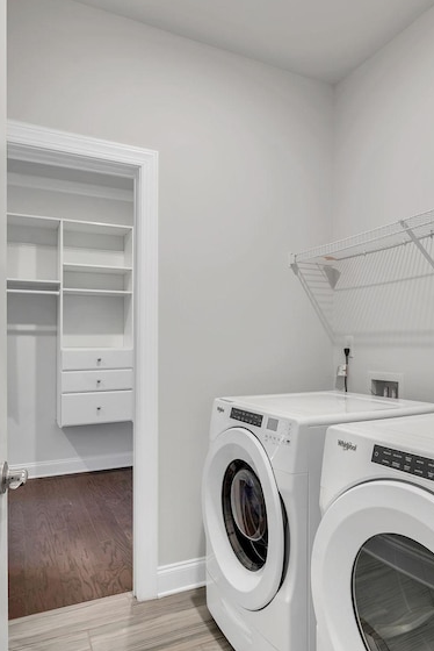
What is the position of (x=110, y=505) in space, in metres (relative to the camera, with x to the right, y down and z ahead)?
(-0.77, 1.32, 3.36)

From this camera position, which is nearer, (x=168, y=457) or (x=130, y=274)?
(x=168, y=457)

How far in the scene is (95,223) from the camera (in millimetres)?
4125

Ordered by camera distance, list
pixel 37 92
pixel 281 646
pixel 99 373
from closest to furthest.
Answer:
pixel 281 646, pixel 37 92, pixel 99 373

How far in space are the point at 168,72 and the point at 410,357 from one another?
1.65 metres

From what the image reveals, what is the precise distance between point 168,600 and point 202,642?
33 cm

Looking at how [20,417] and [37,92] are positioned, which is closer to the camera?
[37,92]

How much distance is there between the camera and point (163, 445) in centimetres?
208

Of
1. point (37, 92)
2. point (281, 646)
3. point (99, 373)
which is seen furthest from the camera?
point (99, 373)

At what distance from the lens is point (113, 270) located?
4143 millimetres

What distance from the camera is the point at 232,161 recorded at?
234cm

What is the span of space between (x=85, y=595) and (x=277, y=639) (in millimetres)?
1140

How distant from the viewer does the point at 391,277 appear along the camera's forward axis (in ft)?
6.94

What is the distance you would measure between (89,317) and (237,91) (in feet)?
8.25

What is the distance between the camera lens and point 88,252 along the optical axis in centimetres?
432

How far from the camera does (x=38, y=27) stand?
6.64 ft

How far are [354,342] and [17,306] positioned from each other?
2965mm

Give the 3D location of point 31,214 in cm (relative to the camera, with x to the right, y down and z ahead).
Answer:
(-149, -87, 405)

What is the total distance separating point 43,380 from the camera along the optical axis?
4154 millimetres

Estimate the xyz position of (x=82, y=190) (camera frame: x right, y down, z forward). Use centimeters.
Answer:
(-112, -111, 422)

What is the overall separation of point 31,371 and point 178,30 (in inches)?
114

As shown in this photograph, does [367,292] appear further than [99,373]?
No

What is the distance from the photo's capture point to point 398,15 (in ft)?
6.81
